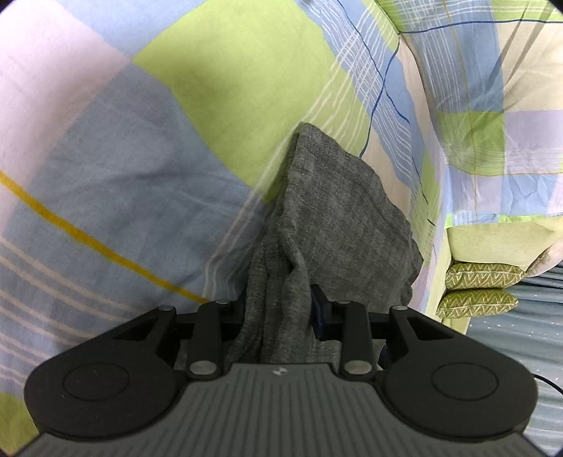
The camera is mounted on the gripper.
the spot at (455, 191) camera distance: 45.8 cm
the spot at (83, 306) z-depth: 7.8 cm
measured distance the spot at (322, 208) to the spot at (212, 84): 9.1 cm
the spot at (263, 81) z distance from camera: 12.6 cm
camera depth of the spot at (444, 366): 5.4 cm
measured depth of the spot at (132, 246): 9.3 cm
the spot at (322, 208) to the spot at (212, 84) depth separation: 4.6 cm
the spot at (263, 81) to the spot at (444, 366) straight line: 14.9 cm
